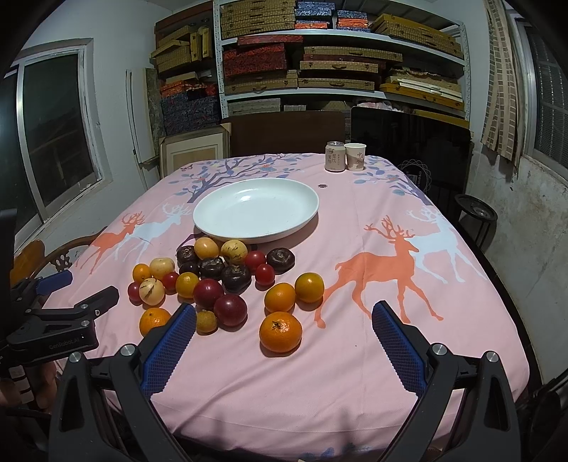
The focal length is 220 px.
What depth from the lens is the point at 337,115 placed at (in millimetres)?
1308

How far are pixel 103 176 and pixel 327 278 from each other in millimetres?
1610

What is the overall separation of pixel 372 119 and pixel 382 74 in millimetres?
479

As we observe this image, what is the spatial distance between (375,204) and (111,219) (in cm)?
162.3

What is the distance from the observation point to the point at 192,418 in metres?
0.14

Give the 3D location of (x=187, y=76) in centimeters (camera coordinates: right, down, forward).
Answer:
(-82.9, -139.8, 131.8)

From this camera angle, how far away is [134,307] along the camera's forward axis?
0.871 feet

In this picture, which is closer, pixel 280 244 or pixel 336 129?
pixel 280 244

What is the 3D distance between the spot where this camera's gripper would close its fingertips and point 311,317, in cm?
13.8

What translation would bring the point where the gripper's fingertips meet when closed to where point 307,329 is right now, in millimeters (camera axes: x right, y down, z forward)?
(24, 64, 109)

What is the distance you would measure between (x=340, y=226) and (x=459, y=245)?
0.800 feet

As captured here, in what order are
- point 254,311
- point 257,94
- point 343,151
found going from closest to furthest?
point 254,311
point 343,151
point 257,94

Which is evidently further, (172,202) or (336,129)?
(336,129)

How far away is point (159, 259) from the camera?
0.31m

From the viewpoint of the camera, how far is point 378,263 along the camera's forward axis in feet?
1.05

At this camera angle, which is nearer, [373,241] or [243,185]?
[373,241]

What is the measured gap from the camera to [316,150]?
1.45 m

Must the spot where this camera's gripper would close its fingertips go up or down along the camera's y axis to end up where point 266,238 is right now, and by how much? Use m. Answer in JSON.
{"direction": "up", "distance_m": 0.042}

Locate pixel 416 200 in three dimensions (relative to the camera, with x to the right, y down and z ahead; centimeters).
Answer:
(32.7, -10.4, 47.0)

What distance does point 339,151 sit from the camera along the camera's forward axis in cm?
62.2

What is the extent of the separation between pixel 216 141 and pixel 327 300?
154.2cm

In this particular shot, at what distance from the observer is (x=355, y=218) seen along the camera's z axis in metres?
0.43

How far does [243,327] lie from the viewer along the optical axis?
0.805 ft

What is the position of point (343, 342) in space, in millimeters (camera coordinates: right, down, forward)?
(64, 110, 219)

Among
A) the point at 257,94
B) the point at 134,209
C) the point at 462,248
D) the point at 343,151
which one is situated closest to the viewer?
the point at 462,248

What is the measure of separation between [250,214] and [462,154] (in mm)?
1708

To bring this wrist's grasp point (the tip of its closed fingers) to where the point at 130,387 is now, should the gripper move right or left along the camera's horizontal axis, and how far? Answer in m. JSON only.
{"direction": "left", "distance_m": 0.050}
